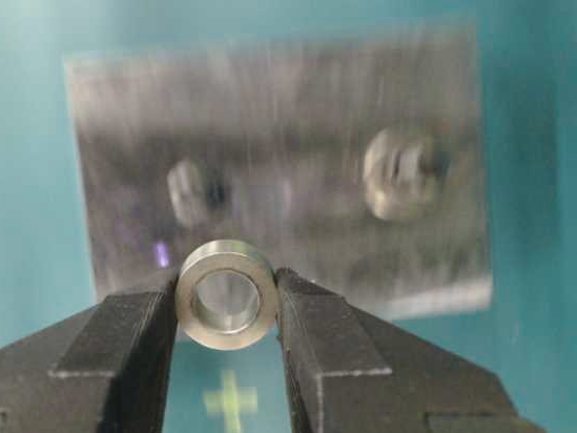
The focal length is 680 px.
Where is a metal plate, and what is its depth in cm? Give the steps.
Position in the image: (304, 116)
Opposite edges: (86, 201), (484, 167)
Size in the image = √((484 - 86)² + (201 - 167)²) = 399 px
Physical size ≈ 14.8 cm
Distance from the camera = focal length × physical size / size in the image = 680 × 14.8 / 399 = 25.2 cm
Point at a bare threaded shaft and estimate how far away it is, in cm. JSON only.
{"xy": [194, 192], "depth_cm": 19.7}
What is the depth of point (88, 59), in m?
0.274
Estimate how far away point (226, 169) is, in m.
0.252
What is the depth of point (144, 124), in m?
0.251
